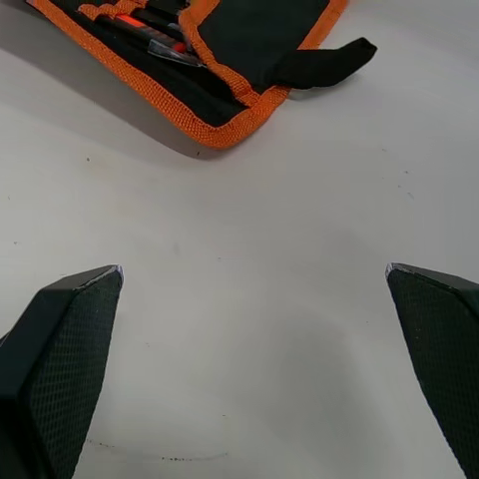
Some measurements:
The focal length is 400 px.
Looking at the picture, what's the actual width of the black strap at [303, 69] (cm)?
1.6
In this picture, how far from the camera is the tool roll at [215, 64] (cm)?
17.6
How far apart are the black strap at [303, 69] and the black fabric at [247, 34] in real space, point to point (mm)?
37
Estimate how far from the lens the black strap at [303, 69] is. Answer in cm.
18.1
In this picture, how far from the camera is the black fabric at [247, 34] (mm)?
195
